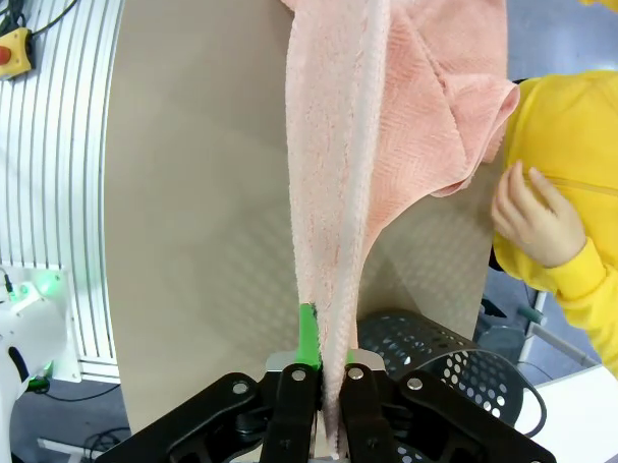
- Could you estimate how far the surface at (403, 0) is from the camera? Tell me briefly.
- Close to 46.1 centimeters.
- How far away from the viewer does the surface at (231, 204) sit? Answer in a sentence.
- It's roughly 47.7 centimeters from the lens.
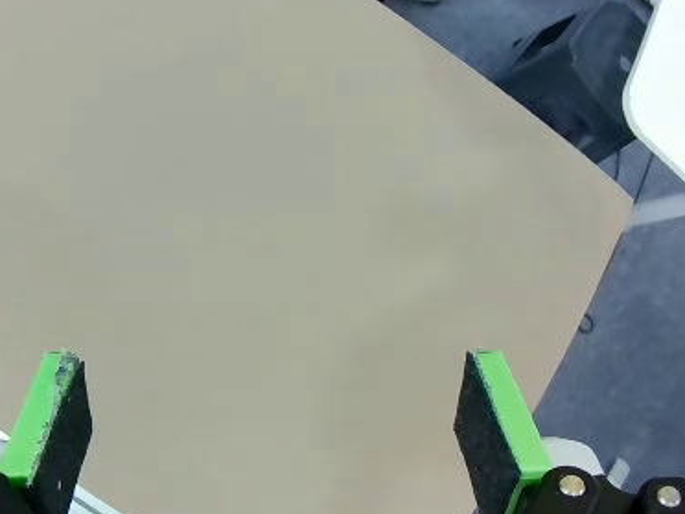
- Could you estimate how far the surface at (520, 37) is from the camera? Tell me briefly.
- Close to 178.7 centimeters.
- How far away from the viewer does the surface at (580, 46) sit? Answer in a sentence.
- It's roughly 131.8 centimeters from the lens.
